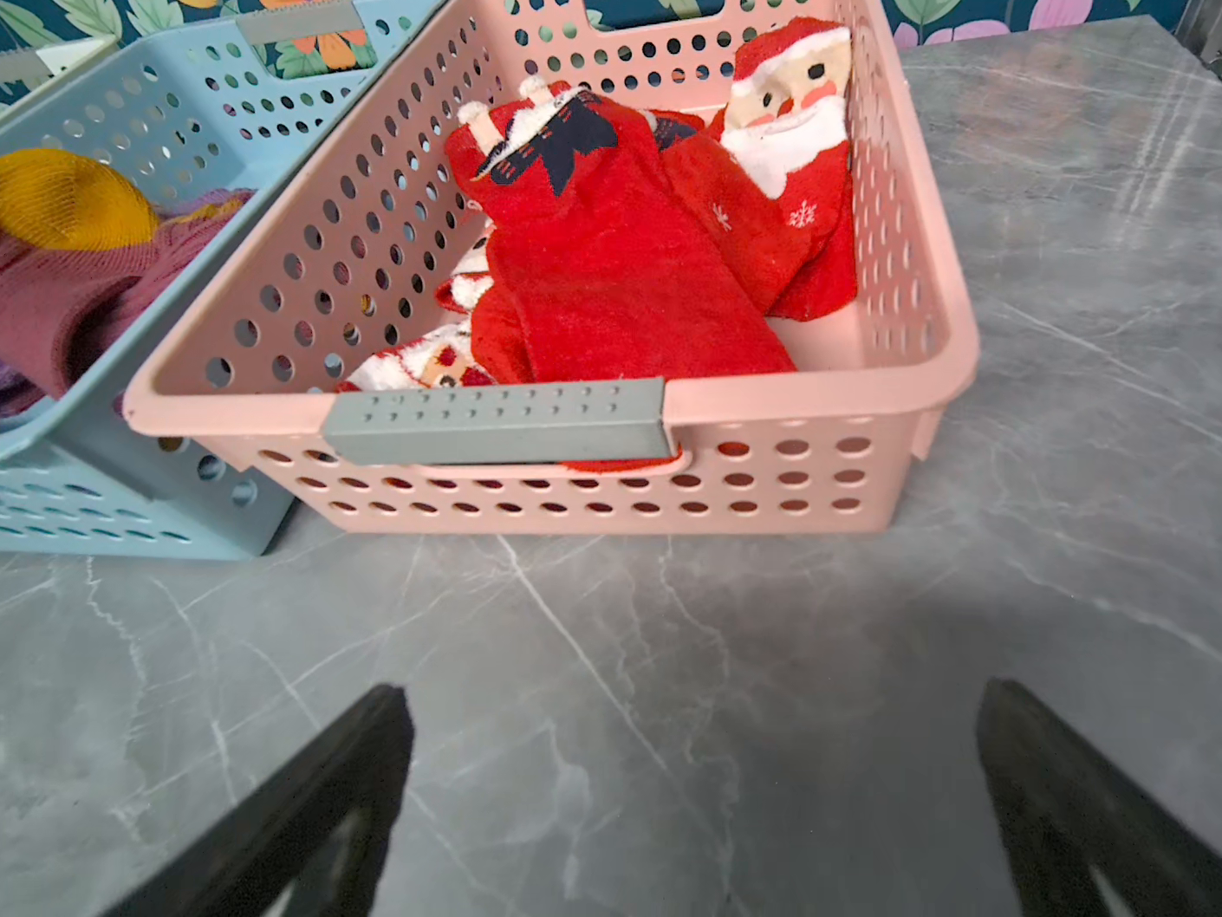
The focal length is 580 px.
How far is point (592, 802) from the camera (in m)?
0.155
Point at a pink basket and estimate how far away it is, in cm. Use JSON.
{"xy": [798, 449], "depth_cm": 14.7}
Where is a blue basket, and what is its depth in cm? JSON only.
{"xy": [41, 481], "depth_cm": 16.7}
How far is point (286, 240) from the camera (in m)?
0.198
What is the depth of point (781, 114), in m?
0.282
